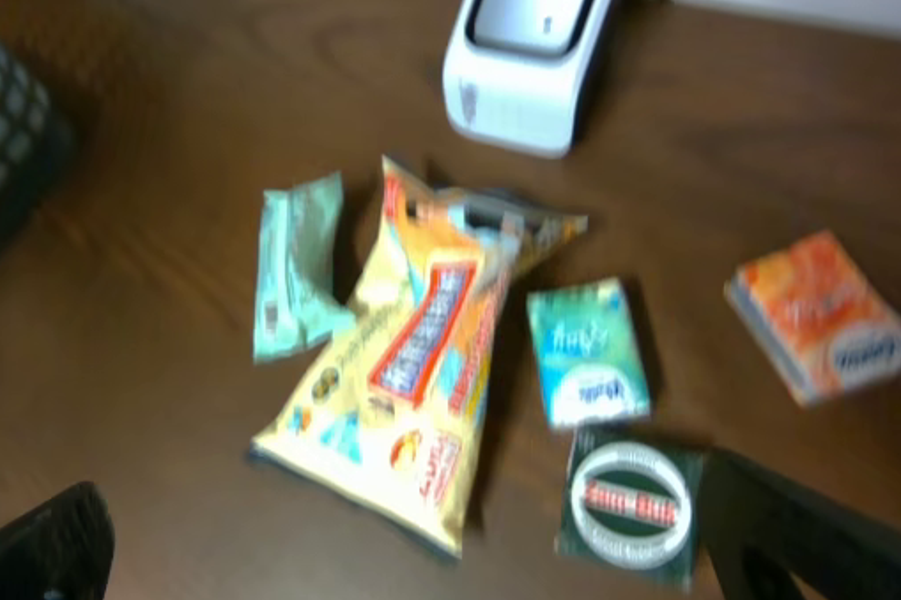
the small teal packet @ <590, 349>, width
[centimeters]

~5.3 centimeters

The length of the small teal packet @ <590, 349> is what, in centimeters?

~7.4 centimeters

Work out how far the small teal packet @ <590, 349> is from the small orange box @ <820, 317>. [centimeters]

~11.0 centimeters

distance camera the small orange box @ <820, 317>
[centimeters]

~28.0 centimeters

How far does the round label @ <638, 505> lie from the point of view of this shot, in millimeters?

~281 millimeters

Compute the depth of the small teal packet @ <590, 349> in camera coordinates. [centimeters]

~30.6 centimeters

